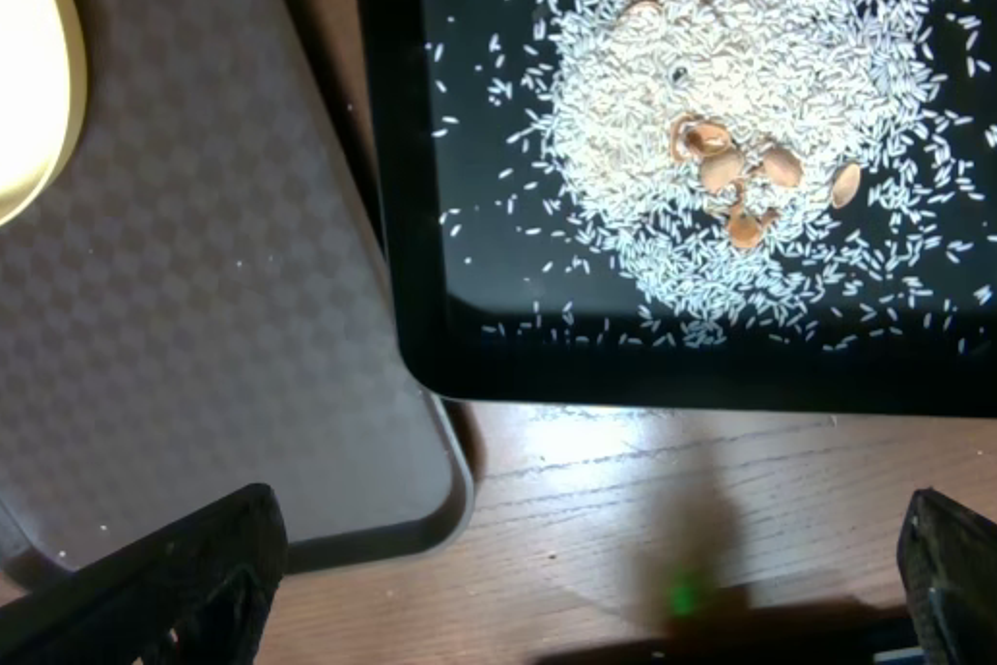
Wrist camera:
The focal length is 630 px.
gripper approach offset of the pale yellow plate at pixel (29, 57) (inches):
8.4
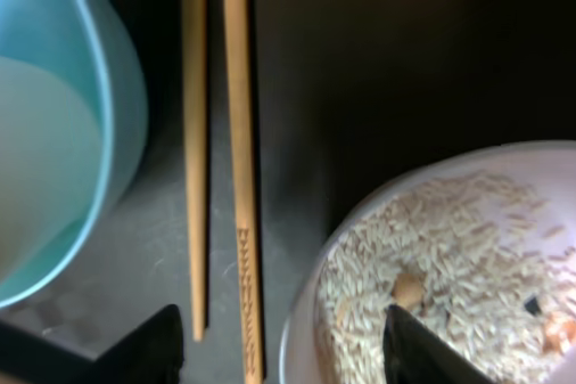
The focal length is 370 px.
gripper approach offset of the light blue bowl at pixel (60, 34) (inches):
2.5
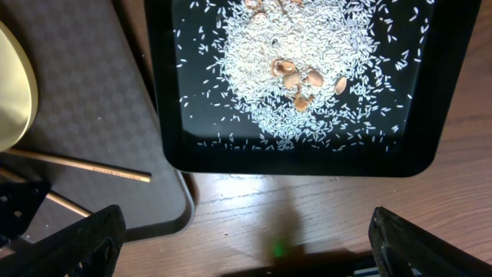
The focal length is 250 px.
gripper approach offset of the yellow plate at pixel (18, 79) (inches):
8.1
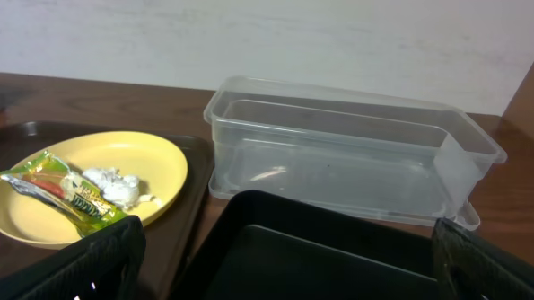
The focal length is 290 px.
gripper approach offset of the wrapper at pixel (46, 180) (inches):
7.2
